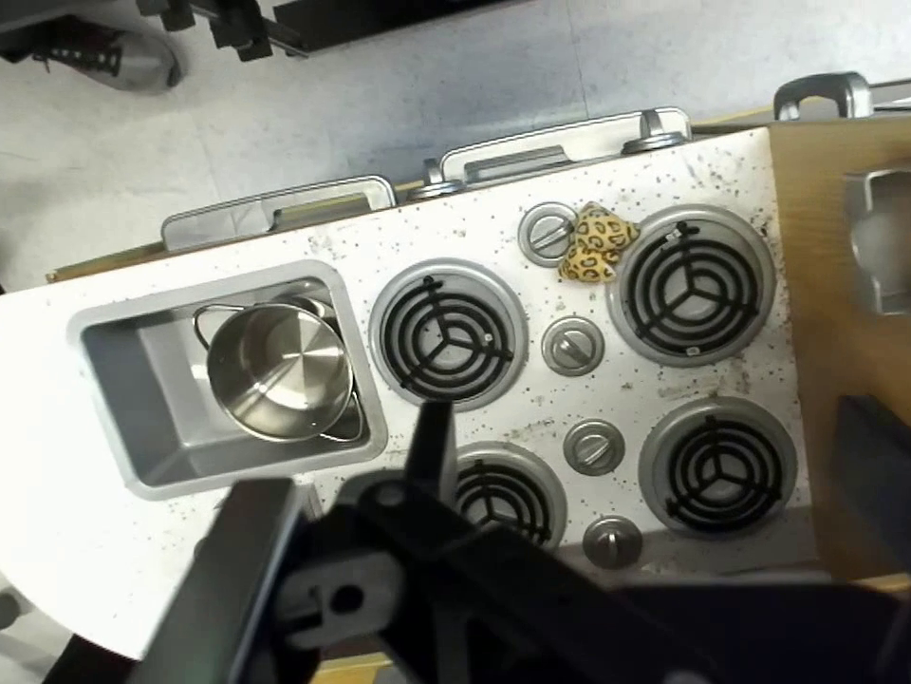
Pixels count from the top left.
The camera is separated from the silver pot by 638 mm.
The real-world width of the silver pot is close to 132 mm.
